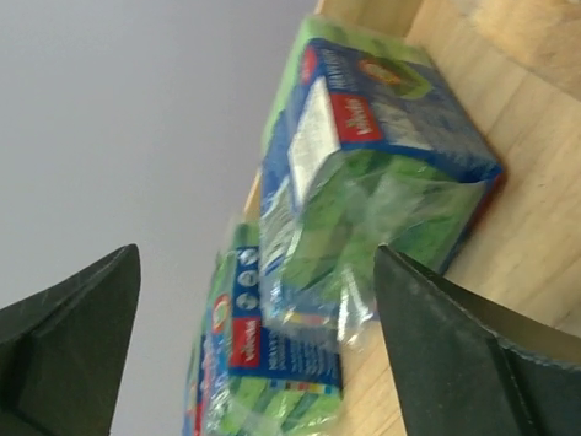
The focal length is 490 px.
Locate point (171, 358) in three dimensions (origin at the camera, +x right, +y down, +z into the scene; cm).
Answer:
(-14.7, 17.2, 59.1)

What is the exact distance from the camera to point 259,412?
0.831 ft

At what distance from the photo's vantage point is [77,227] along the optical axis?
51.3cm

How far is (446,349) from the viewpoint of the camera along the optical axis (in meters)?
0.10

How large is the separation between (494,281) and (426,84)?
9.1 centimetres

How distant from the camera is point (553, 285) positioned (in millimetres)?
144

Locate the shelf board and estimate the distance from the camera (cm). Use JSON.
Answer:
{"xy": [545, 205], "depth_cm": 15.4}

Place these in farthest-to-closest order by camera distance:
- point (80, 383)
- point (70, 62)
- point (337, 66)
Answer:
point (70, 62)
point (337, 66)
point (80, 383)

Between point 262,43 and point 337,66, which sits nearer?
point 337,66

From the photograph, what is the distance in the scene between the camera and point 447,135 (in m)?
0.17

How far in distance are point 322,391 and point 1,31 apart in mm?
425

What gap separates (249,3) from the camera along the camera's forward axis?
0.45m

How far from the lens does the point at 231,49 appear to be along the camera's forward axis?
46.2 cm

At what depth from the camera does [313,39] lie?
0.21 m

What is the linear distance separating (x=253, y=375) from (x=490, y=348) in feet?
0.61

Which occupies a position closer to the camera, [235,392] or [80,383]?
[80,383]

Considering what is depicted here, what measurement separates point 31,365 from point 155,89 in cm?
42.7

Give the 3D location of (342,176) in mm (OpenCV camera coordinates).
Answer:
(16, -13, 156)
